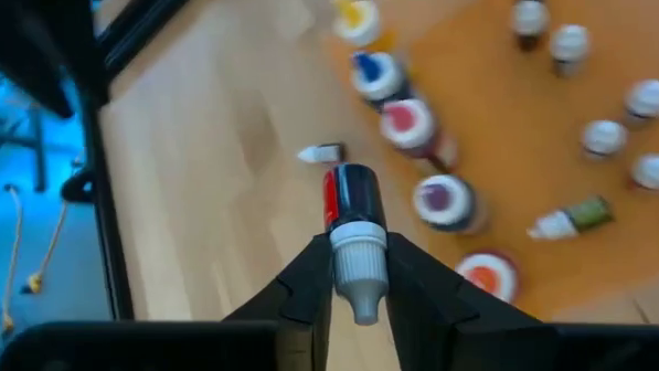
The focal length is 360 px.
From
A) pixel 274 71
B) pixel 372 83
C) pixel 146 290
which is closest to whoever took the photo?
pixel 372 83

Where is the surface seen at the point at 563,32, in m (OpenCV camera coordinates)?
(0.152, -0.099, 0.232)

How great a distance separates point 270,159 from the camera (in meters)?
0.389

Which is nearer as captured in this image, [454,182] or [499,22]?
[454,182]

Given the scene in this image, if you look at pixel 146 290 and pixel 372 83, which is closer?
pixel 372 83

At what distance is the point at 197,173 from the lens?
1.457ft

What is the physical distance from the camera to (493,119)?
0.931 ft

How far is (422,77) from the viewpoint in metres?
0.319

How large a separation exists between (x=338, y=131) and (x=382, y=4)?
13.2 cm

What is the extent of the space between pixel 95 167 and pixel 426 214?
0.525 meters

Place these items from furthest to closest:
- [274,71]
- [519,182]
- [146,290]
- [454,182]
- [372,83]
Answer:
[146,290], [274,71], [519,182], [372,83], [454,182]

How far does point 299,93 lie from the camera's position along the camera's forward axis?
0.385m

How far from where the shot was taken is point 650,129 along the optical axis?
0.235 metres

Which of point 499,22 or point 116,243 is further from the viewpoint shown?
point 116,243

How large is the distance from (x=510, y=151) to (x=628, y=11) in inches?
4.78

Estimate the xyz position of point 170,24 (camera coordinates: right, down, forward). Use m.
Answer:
(-0.234, -0.236, 0.523)

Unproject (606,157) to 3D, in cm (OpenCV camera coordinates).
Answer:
(18.8, -1.9, 24.3)

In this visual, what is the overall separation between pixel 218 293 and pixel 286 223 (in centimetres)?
11.8

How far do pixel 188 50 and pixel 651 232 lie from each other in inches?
20.76

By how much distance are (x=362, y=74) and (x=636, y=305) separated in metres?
0.226

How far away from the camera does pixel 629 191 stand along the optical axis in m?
0.234

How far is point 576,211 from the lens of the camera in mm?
232

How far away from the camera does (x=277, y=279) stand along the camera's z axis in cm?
7.5
